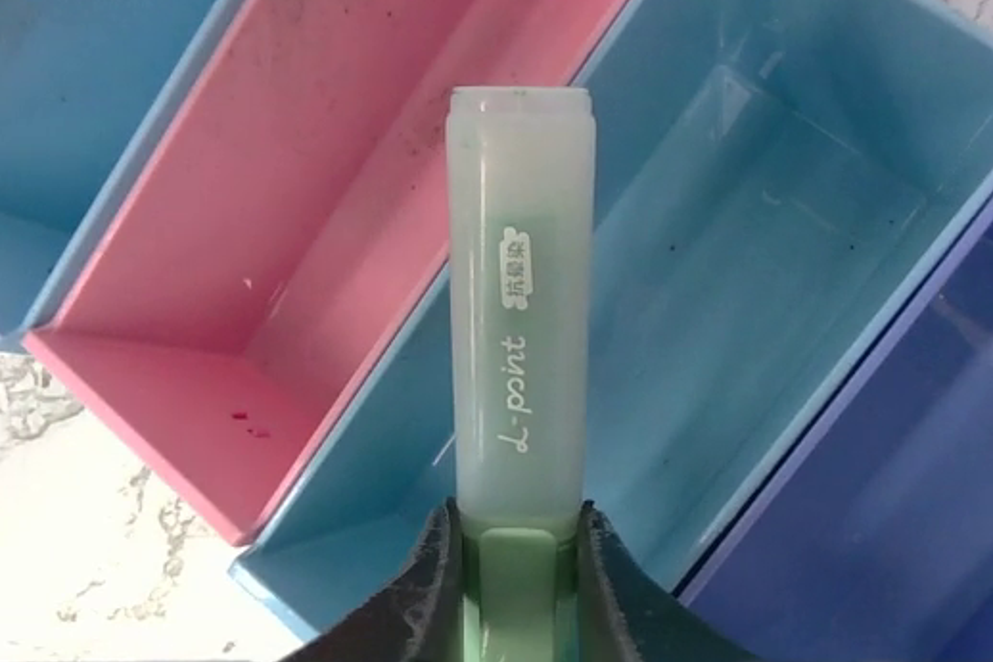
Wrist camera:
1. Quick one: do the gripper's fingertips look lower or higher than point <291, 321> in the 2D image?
Lower
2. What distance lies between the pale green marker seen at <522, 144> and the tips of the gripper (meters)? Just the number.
0.072
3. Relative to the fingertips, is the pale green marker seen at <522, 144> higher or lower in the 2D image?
Higher
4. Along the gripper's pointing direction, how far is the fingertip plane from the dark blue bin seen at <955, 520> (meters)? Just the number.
0.024
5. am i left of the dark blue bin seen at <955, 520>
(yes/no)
Yes
